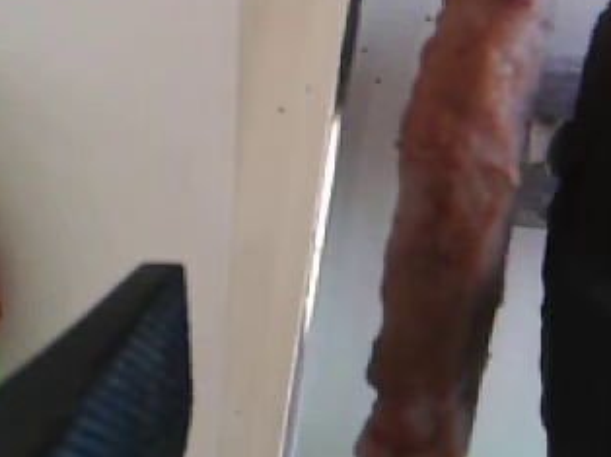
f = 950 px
farther item, the surface at (277, 446) vs the surface at (26, 16):
surface at (277, 446)
the surface at (86, 376) observed depth (mm):
92
the surface at (374, 267) depth (mm):
219
the surface at (240, 430) or the surface at (567, 70) farther away:
surface at (240, 430)
the surface at (246, 220) distance from viewpoint (mm):
219
est. distance the surface at (86, 376) to the surface at (374, 267) (mm):
132
direct distance the surface at (26, 16)–the surface at (277, 446) (mm):
117
